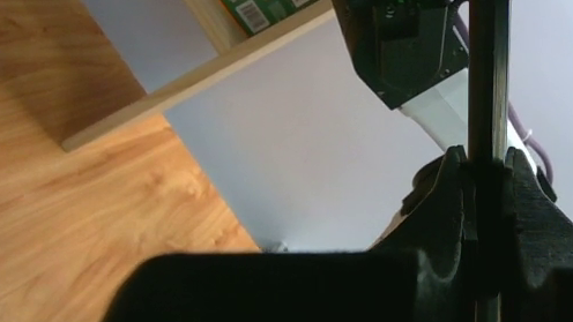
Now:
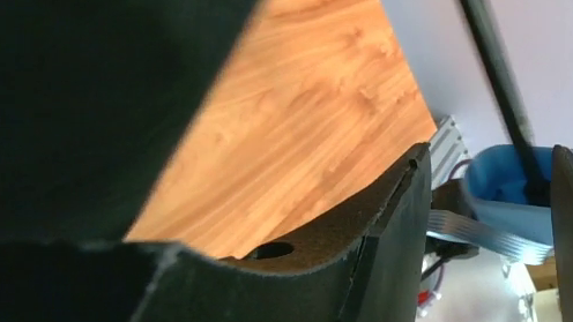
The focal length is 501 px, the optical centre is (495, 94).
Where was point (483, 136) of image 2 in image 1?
hidden
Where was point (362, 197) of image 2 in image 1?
on the gripper
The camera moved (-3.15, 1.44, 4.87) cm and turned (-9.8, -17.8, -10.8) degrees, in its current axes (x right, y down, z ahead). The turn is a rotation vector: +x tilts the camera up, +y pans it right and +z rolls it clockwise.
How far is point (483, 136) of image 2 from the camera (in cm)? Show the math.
Same point in image 1: hidden, so can't triangulate
Depth by eye ~ 92.7 cm
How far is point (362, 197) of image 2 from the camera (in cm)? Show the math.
Same point in image 1: it moves with the camera, so can't triangulate
Depth by eye ~ 10.0 cm
